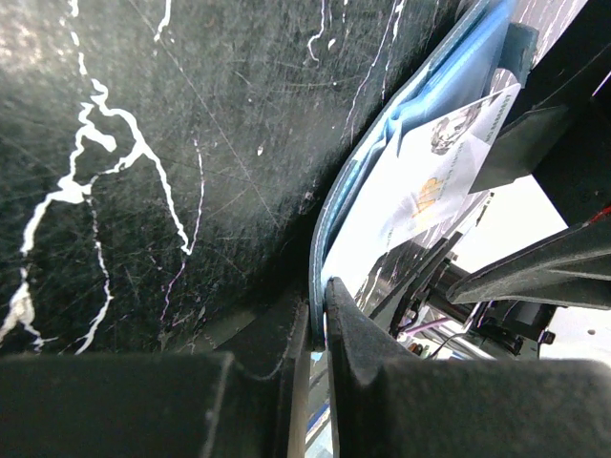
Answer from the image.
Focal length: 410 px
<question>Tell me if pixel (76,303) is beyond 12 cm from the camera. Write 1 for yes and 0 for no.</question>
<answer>0</answer>
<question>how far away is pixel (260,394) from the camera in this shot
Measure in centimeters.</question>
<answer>That's 4.5 cm.</answer>
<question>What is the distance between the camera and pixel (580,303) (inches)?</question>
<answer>Roughly 7.0 in.</answer>
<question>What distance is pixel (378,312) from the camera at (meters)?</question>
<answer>Around 0.334 m.</answer>
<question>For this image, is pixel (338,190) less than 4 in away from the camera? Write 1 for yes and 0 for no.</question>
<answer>0</answer>
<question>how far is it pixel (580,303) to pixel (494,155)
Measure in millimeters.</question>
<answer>roughly 78 mm</answer>
